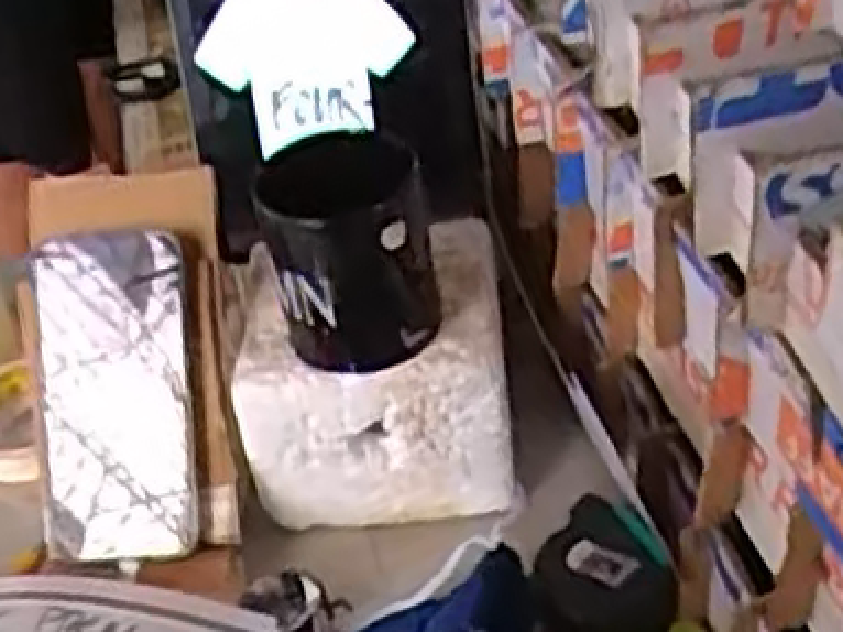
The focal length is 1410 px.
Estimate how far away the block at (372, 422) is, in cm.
79.9
